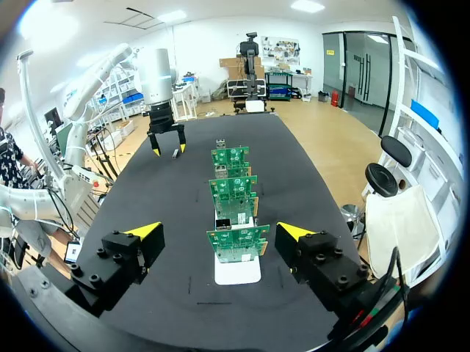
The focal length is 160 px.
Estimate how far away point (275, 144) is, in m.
0.532
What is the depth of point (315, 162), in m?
1.575
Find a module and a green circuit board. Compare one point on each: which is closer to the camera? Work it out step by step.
Module: at (229, 161), depth ≈ 27.6 cm
Green circuit board: at (240, 245), depth ≈ 17.9 cm
Depths: 17.9 < 27.6
Closer to the camera: green circuit board
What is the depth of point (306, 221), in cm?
29.0
